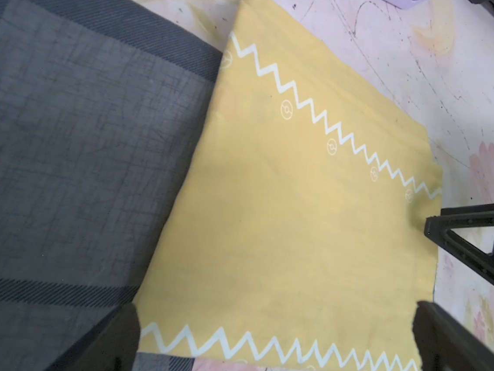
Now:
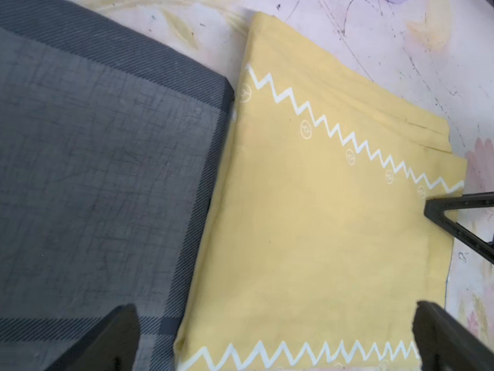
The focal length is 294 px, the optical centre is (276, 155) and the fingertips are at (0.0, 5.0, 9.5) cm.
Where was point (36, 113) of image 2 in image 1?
[72, 89]
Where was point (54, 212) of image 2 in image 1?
[86, 184]
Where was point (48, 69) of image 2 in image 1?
[84, 49]
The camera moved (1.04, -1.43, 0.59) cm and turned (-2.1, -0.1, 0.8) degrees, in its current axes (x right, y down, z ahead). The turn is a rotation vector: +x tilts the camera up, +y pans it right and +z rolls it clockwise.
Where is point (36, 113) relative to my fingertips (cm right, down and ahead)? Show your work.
In image 1: (72, 89)
Lens distortion: small
Without the rotation = (72, 89) rotated by (2.1, 0.1, -0.8) degrees = (70, 81)
Shift in x = 70 - 36 = 34 px
Pixels from centre = 70 - 276 = -206 px
Depth = (focal length * move right - pixels from centre * move ahead) / shift = (294 * 1.04 - (-206) * 0.59) / 34 = (305.76 - (-121.54)) / 34 = 427.3 / 34 = 12.6 cm
Right of the camera = (x - centre x) * depth / focal length = (36 - 276) * 12.6 / 294 = -10.3 cm
Down from the camera = (y - centre y) * depth / focal length = (113 - 155) * 12.6 / 294 = -1.8 cm
From the fingertips = (right, down, depth) - fingertips = (-10.3, -1.8, 12.6) - (0.0, 5.0, 9.5) = (-10.3, -6.8, 3.1) cm
Between the fingers? no
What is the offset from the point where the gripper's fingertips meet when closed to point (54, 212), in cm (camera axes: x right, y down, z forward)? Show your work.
In image 1: (86, 184)
Lens distortion: small
Without the rotation = (86, 184) rotated by (2.1, 0.1, -0.8) degrees = (88, 176)
Shift in y = 176 - 212 = -36 px
Pixels from centre = 176 - 155 = 21 px
Depth = (focal length * move down - pixels from centre * move ahead) / shift = (294 * (-1.43) - 21 * 0.59) / (-36) = (-420.42 - 12.39) / (-36) = -432.81 / (-36) = 12.0 cm
Right of the camera = (x - centre x) * depth / focal length = (54 - 276) * 12.0 / 294 = -9.1 cm
Down from the camera = (y - centre y) * depth / focal length = (212 - 155) * 12.0 / 294 = 2.3 cm
From the fingertips = (right, down, depth) - fingertips = (-9.1, 2.3, 12.0) - (0.0, 5.0, 9.5) = (-9.1, -2.7, 2.5) cm
Between the fingers? no
